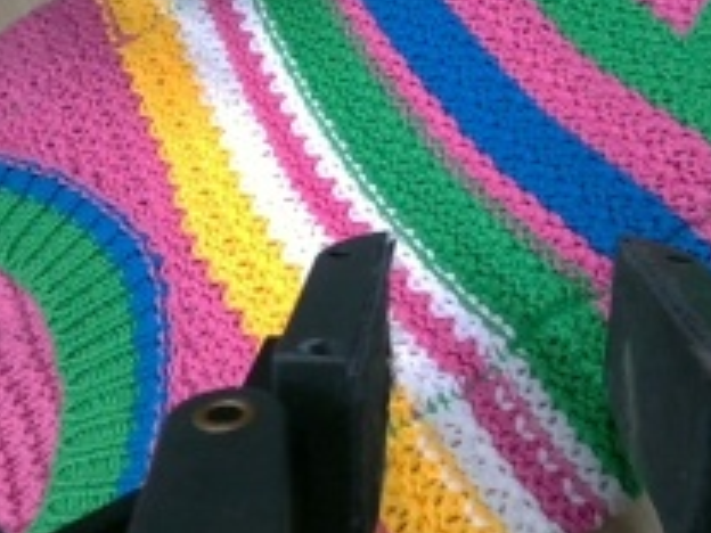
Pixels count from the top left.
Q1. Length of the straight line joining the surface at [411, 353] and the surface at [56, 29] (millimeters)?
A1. ~117 millimeters

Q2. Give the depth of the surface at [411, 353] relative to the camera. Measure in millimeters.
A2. ~122 millimeters

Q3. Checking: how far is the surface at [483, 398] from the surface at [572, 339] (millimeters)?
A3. ~17 millimeters

